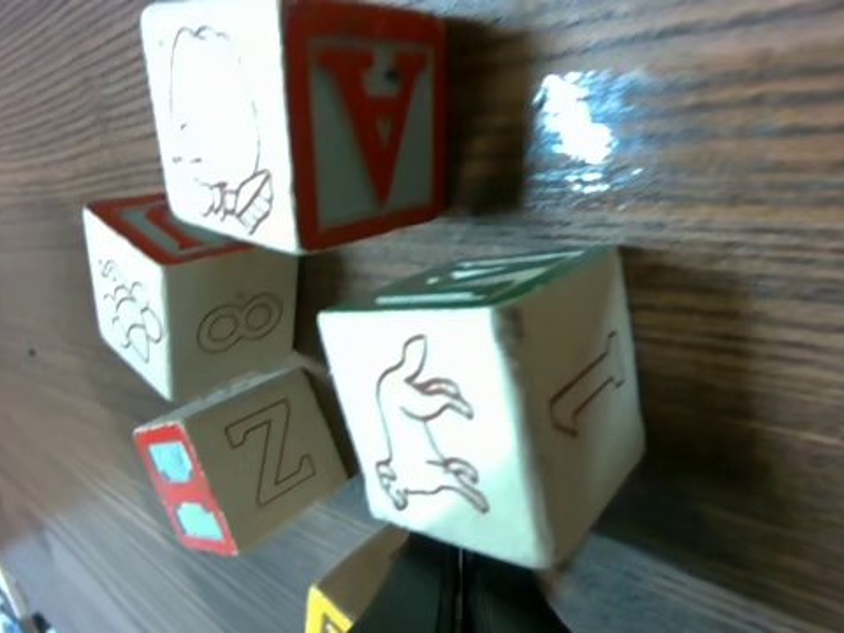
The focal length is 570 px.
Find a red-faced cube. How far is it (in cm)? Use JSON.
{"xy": [299, 85], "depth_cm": 6.4}
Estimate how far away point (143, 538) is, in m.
0.26
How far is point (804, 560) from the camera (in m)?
0.07
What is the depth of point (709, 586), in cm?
8.3
